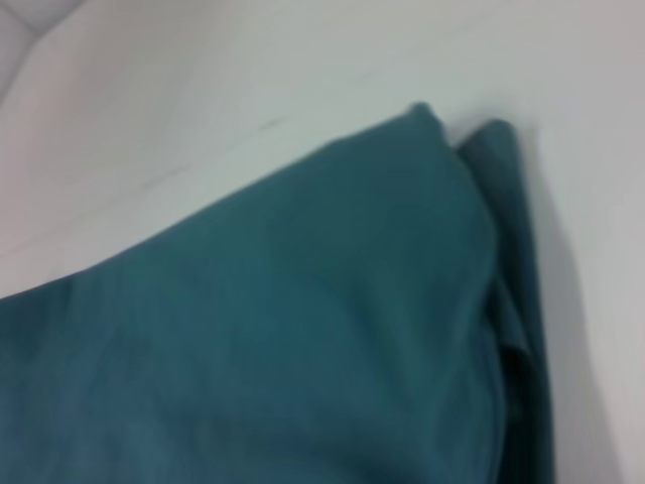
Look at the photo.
[request] Depth to the point at (x=497, y=374), please. (in cm) Leave out the unit.
[reply] 23.4
[request] Depth to the point at (x=233, y=129), please. (in cm) Leave out the unit.
[reply] 50.8
[request] Depth to the point at (x=377, y=326), please. (in cm) Leave out the unit.
[reply] 27.5
[request] Depth to the point at (x=138, y=373), please. (in cm) Leave out the unit.
[reply] 37.6
